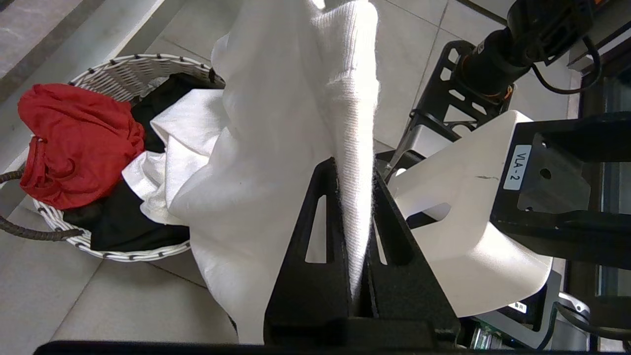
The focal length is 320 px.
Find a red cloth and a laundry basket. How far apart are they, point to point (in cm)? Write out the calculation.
Red cloth: at (86, 142), depth ≈ 48.7 cm
Laundry basket: at (119, 79), depth ≈ 60.9 cm
Offset across the image ≈ 13.7 cm
Depth offset = 60.9 - 48.7 = 12.2 cm
Straight-line distance = √(offset across the image² + depth offset²) = √(13.7² + 12.2²) = 18.3 cm
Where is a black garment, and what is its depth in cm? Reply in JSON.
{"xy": [125, 232], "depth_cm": 50.1}
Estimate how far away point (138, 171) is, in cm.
51.7
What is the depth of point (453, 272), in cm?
25.0
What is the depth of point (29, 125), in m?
0.482
